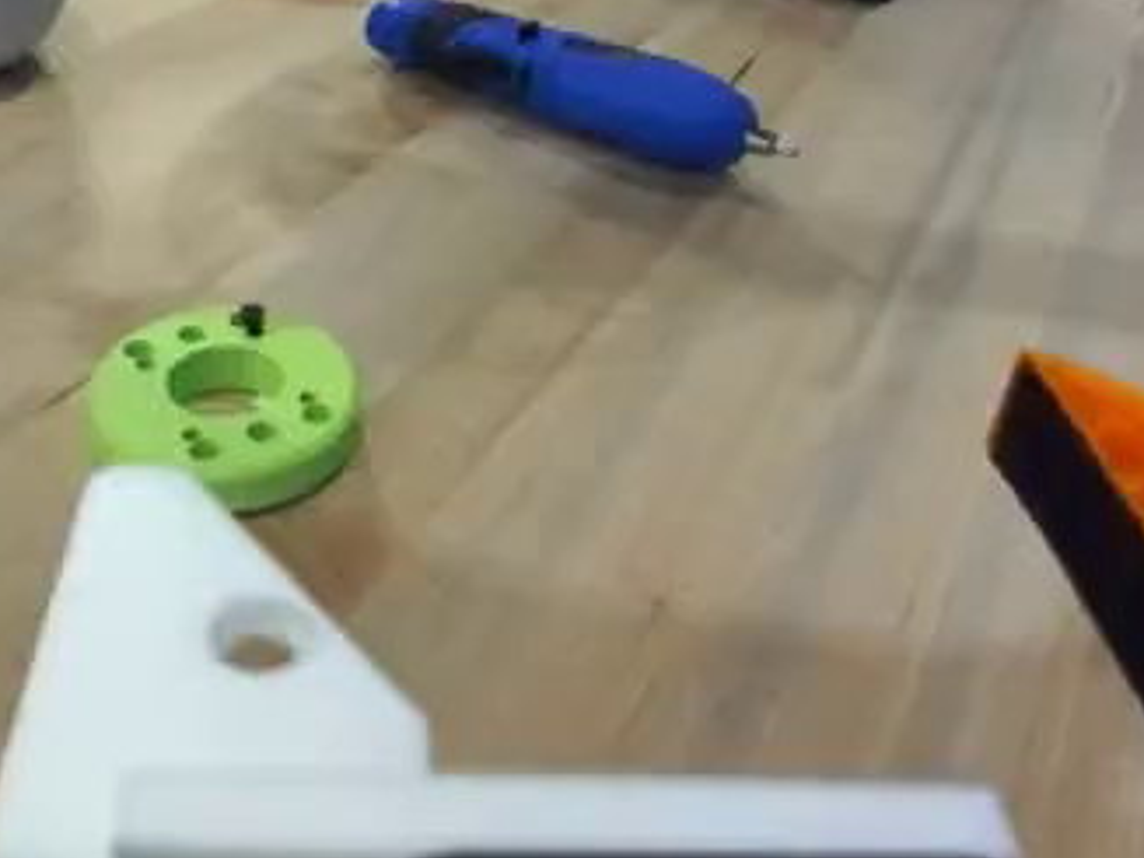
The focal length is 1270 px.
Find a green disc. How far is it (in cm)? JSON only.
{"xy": [222, 393], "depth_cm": 43.9}
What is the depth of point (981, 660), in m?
0.366
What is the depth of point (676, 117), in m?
0.563
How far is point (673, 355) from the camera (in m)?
0.477
